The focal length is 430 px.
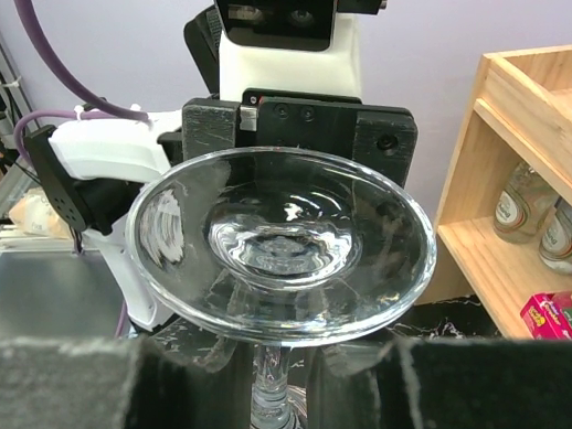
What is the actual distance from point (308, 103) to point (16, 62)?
0.746 m

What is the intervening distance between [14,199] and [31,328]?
422 mm

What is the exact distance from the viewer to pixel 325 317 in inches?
3.11

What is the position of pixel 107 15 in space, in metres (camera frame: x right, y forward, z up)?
(-0.278, 0.667, 0.310)

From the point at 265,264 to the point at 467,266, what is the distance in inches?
22.87

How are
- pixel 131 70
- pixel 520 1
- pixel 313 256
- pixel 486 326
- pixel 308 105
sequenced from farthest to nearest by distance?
pixel 486 326, pixel 131 70, pixel 520 1, pixel 308 105, pixel 313 256

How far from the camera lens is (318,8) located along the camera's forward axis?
150 millimetres

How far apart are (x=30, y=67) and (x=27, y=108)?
2.86 inches

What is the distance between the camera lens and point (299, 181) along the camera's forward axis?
122 mm

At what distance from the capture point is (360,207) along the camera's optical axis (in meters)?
0.115

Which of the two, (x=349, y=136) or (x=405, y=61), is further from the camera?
(x=405, y=61)

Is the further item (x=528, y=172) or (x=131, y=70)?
(x=131, y=70)

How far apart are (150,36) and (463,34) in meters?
0.499

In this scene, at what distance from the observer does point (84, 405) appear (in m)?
0.032

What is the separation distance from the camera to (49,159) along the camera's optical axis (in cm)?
42.3

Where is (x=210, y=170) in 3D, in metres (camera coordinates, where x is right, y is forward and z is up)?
(-0.021, 0.119, 0.012)

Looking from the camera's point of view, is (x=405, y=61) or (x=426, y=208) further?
(x=426, y=208)

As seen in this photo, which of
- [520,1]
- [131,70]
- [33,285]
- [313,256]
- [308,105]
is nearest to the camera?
[313,256]

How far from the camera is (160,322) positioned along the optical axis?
2.025 ft

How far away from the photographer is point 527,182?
22.70 inches

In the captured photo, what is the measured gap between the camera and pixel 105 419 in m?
0.031

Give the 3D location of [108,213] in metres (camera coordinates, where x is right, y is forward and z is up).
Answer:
(-0.198, 0.482, 0.001)

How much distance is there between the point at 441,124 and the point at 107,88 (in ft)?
1.963
